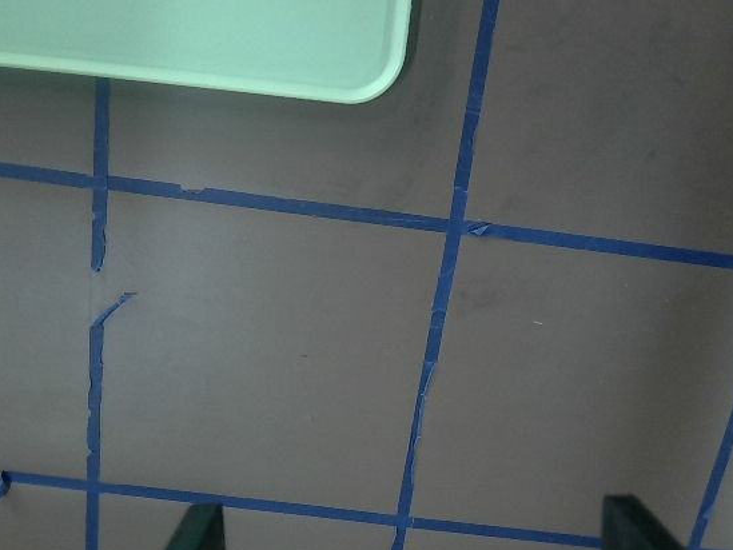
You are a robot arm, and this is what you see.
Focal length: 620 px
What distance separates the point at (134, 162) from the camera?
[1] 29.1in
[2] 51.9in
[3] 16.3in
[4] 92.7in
3
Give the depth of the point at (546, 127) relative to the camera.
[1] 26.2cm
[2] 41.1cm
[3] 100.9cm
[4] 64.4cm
2
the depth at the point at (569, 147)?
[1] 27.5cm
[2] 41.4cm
2
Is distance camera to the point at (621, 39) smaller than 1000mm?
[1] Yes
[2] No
1
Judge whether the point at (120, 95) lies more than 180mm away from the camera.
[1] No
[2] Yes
2
